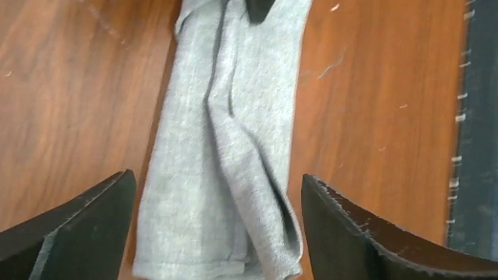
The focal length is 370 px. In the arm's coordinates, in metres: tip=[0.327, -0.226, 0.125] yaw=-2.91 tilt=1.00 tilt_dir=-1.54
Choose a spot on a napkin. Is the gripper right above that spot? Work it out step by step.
Napkin: at (231, 137)
Where the gripper would land: (175, 176)
Offset right in the image ≈ 0.035 m
Offset up in the image ≈ 0.026 m
Image right, in the arm's axes = (cos(yaw), sin(yaw)) = (cos(-2.91), sin(-2.91)) = (-0.973, -0.230)
Image up, in the arm's axes = (-sin(yaw), cos(yaw)) = (0.230, -0.973)
Move = offset right * image right + offset up * image up = 0.035 * (-0.973, -0.230) + 0.026 * (0.230, -0.973) = (-0.028, -0.033) m
Target = tip + move = (0.327, -0.226) + (-0.028, -0.033) = (0.299, -0.259) m
Distance to move = sqrt((-0.028)^2 + (-0.033)^2) = 0.043 m
Lined up (within 0.02 m)? 0.043 >= 0.02, so no
